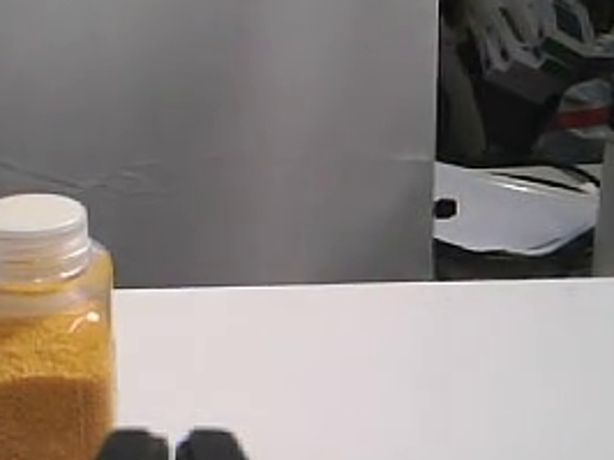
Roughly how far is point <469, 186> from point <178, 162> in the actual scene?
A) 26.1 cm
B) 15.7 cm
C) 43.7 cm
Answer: C)
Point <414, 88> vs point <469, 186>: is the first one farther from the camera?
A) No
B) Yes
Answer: A)
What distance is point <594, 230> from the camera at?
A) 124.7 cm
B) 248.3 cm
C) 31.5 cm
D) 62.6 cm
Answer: A)
